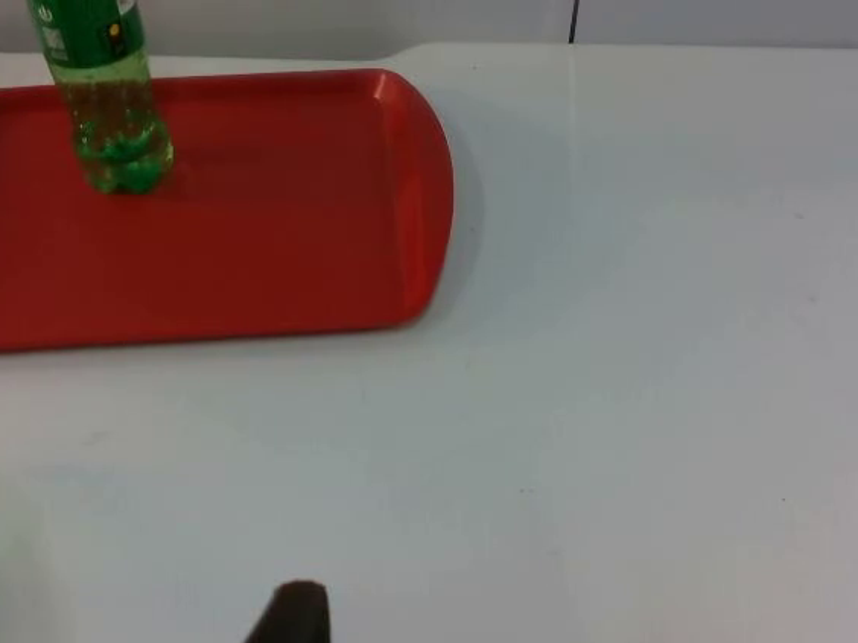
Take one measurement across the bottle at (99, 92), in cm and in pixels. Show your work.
Physical size ≈ 5.1 cm
Opposite edges: (66, 101), (149, 80)
Size in pixels = √((149 − 66)² + (101 − 80)²) = 86 px
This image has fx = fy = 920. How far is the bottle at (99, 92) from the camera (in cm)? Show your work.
Distance from the camera = focal length × physical size / size in pixels = 920 × 5.1 / 86 = 54.6 cm
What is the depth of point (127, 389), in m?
0.511
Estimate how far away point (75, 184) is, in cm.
62.5
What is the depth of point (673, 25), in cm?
70.0
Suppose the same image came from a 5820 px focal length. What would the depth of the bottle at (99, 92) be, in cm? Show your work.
Distance from the camera = focal length × physical size / size in pixels = 5820 × 5.1 / 86 = 345.1 cm
